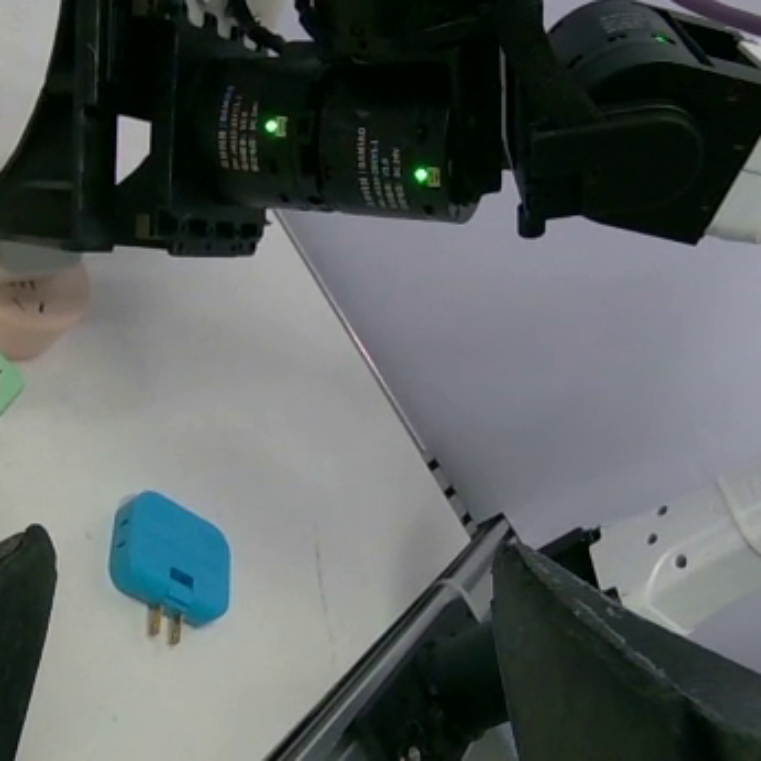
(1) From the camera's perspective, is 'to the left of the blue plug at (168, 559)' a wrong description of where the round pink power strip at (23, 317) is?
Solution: no
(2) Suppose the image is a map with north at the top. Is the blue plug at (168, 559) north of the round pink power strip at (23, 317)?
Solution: no
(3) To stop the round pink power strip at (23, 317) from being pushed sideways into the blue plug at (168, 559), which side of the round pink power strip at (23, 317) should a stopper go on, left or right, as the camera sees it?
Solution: right
